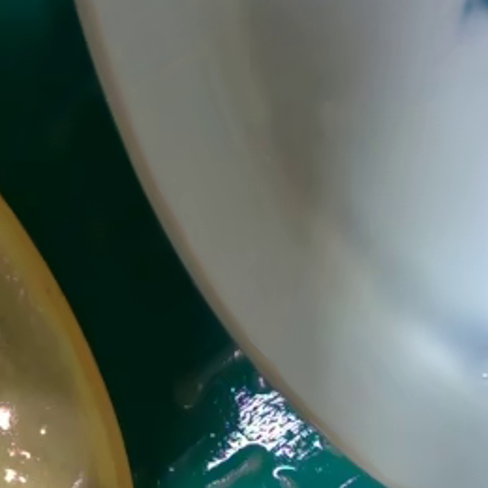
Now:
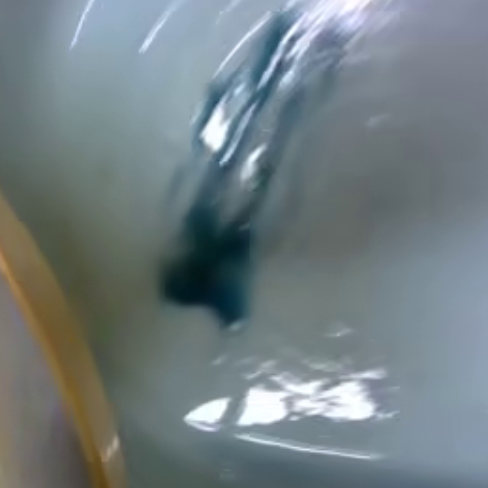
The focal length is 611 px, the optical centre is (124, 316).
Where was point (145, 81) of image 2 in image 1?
out of view
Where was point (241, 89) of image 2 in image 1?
out of view
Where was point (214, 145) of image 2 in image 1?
out of view
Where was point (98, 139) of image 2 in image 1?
out of view
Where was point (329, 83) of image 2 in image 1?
out of view
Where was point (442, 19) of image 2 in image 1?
out of view
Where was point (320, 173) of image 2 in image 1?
out of view
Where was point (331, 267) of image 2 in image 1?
out of view
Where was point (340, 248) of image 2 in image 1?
out of view
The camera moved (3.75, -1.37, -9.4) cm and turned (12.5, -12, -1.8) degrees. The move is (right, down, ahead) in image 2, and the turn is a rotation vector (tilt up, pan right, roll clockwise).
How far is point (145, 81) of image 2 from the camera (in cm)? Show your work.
In image 1: out of view, so can't triangulate
Depth by eye ≈ 13.9 cm
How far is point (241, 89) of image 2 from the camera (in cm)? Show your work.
In image 1: out of view, so can't triangulate
Depth by eye ≈ 13.5 cm
